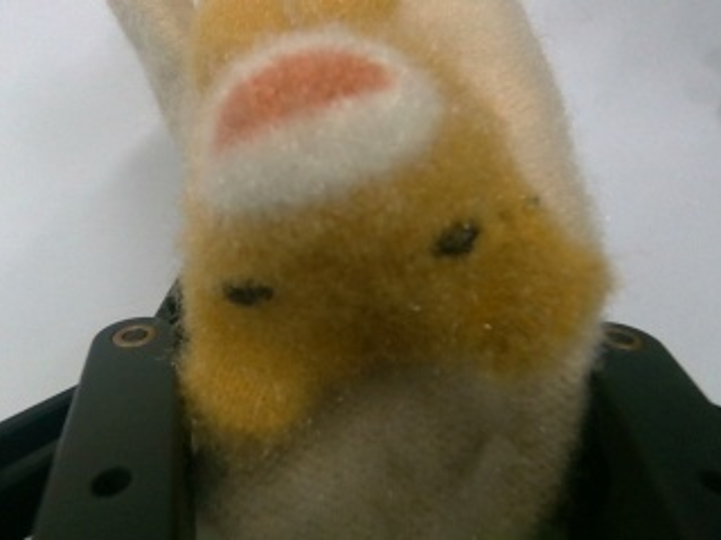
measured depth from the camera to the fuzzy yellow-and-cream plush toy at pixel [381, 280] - 60 millimeters
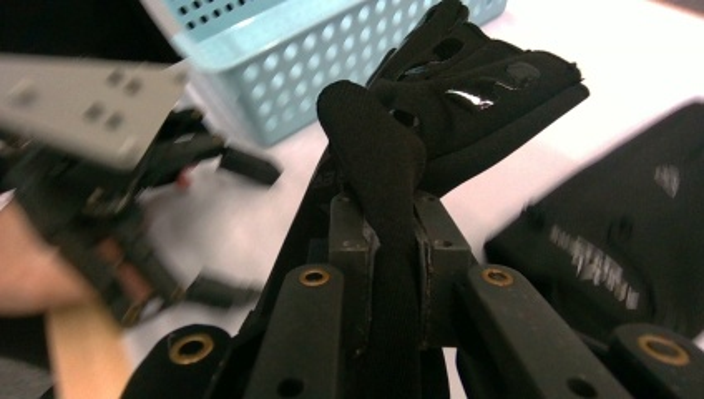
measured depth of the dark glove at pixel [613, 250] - 189 millimeters
